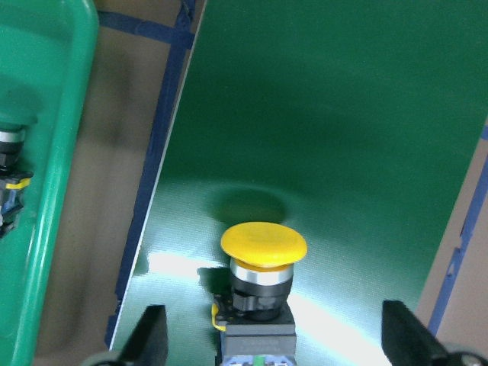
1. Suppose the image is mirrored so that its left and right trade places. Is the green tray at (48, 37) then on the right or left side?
Right
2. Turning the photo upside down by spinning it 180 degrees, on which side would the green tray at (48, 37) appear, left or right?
Right
